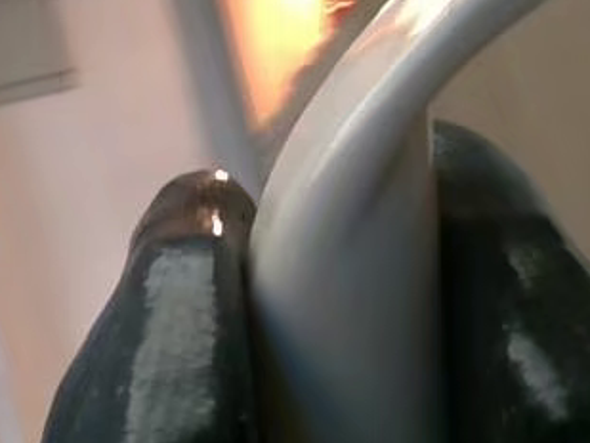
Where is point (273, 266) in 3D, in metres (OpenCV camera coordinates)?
(-0.002, 0.004, 0.071)

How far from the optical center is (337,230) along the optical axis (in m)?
0.067

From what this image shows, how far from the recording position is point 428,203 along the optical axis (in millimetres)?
70

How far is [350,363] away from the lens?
69 millimetres

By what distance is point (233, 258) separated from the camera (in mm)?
74

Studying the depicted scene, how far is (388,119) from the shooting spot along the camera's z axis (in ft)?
0.221

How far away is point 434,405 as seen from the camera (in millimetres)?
70

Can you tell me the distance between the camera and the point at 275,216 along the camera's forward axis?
0.071 metres

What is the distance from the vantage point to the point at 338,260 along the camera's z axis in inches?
2.65

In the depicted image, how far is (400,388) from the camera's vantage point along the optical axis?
70 mm
